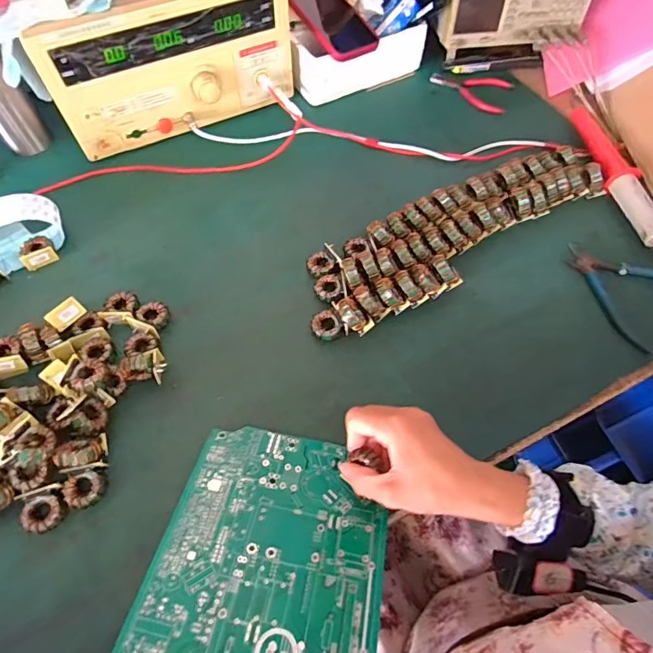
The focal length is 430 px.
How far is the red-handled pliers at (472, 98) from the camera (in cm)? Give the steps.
Edge pixels: (429, 78), (514, 87)
True size parallel to the image plane: about 13.4 cm
Size in the image = sqrt((514 - 429)^2 + (87 - 78)^2) = 85 px
Depth = focal length * true size / size in the image = 430 * 13.4 / 85 = 67.8 cm
